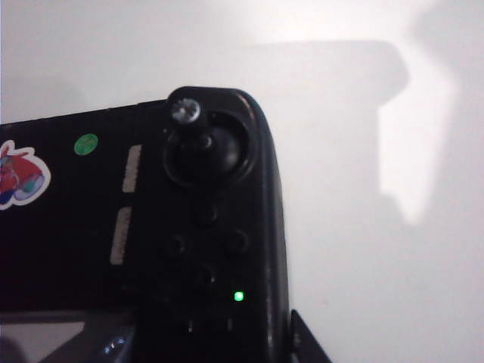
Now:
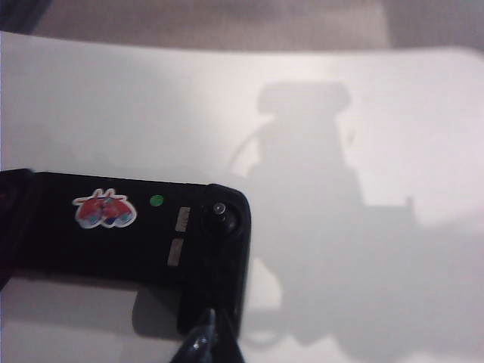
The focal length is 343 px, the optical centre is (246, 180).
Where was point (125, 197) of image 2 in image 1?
[31, 151]
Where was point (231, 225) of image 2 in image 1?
[230, 157]
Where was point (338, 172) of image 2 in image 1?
[426, 35]
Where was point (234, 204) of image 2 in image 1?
[229, 112]
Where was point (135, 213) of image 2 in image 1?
[49, 175]
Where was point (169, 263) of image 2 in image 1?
[113, 260]
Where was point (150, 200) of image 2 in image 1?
[75, 145]
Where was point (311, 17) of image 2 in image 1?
out of view
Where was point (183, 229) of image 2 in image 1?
[134, 186]
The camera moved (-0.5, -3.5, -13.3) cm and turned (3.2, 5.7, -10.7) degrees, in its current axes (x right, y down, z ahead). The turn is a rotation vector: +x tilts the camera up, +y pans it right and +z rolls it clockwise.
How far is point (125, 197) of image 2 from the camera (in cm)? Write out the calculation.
In image 1: (31, 151)
Lens distortion: small
With the camera's turn undone = (31, 151) rotated by (-3.2, -5.7, 10.7) degrees = (-10, 124)
Shift in x = -10 - 125 = -135 px
Pixels from centre = -10 - 246 = -256 px
Depth = (focal length × move right - pixels from centre × move ahead) / shift = (343 × (-0.5) - (-256) × (-13.3)) / (-135) = (-171.5 - 3404.8) / (-135) = -3576.3 / (-135) = 26.5 cm
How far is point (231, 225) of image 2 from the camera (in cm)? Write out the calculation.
In image 1: (230, 157)
Lens distortion: small
With the camera's turn undone = (230, 157) rotated by (-3.2, -5.7, 10.7) degrees = (199, 170)
Shift in y = 170 - 225 = -55 px
Pixels from centre = 170 - 180 = -10 px
Depth = (focal length × move down - pixels from centre × move ahead) / shift = (343 × (-3.5) - (-10) × (-13.3)) / (-55) = (-1200.5 - 133) / (-55) = -1333.5 / (-55) = 24.2 cm
